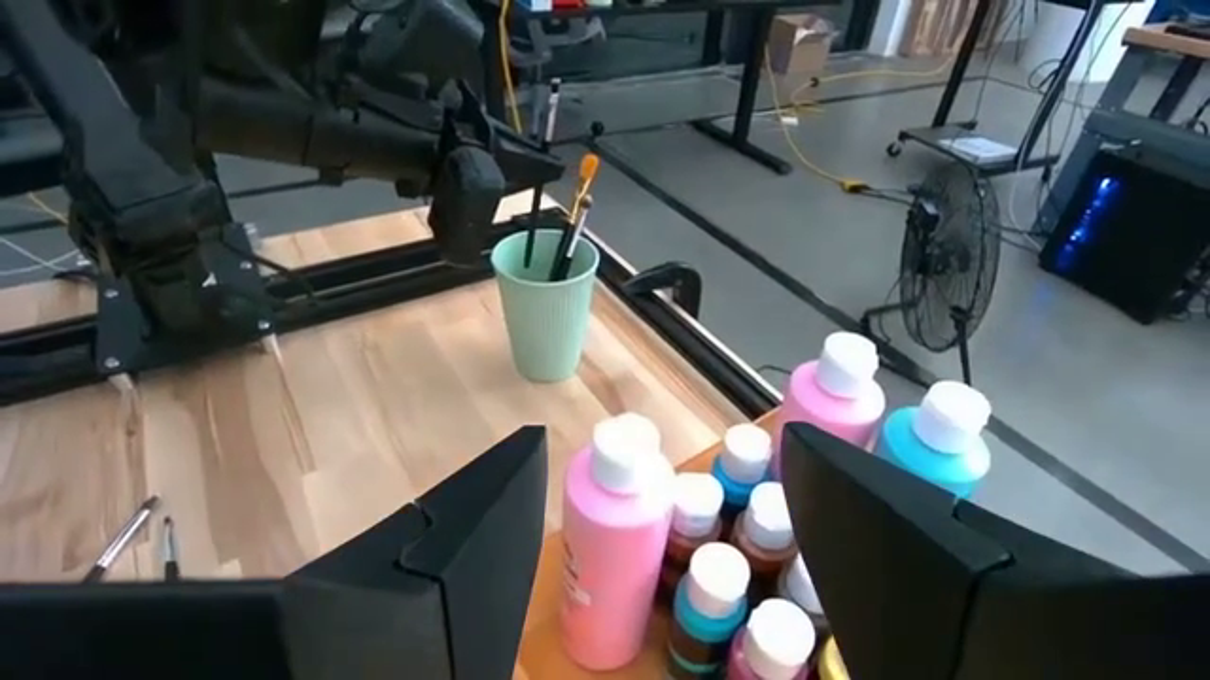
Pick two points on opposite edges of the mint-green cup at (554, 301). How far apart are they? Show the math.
True size ~ 12.5 cm
Opposite edges: (538, 229), (572, 377)
Apparent size = sqrt((572 - 538)**2 + (377 - 229)**2) = 152 px
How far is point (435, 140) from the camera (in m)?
0.335
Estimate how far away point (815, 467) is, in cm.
9.0
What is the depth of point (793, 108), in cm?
391.3
